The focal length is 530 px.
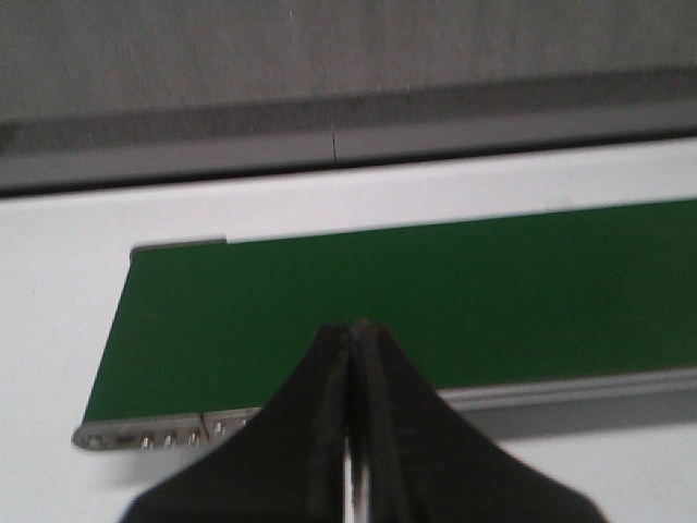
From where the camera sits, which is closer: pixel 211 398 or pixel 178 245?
pixel 211 398

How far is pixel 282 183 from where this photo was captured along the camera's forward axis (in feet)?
1.997

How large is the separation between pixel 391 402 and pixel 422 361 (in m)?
0.278

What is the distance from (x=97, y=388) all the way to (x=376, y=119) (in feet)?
1.209

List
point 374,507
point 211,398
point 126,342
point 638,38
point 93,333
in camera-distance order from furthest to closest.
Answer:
point 638,38
point 93,333
point 126,342
point 211,398
point 374,507

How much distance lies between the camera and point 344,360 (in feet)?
0.349

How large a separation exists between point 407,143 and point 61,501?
1.481 feet

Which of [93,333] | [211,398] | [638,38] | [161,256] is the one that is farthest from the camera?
[638,38]

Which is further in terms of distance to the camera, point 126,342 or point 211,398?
point 126,342

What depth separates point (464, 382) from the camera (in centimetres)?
34.0

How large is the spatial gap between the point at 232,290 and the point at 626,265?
0.297 metres

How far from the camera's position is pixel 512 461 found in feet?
0.225

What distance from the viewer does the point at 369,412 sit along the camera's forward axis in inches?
3.35

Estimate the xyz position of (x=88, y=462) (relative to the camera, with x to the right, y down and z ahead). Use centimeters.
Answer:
(-18.8, 16.3, 38.9)

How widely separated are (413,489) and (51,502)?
1.323ft

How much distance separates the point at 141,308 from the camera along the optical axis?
399mm

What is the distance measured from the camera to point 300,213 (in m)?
0.572

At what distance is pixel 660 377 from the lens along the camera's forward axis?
33.8cm

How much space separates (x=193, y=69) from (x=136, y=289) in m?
0.238

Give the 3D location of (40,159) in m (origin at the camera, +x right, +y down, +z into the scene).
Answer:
(-0.334, -0.084, 0.582)

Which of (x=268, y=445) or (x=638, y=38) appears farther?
(x=638, y=38)

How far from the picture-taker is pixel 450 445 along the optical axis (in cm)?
7.2

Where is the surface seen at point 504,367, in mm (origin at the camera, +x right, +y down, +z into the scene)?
(100, 84, 346)
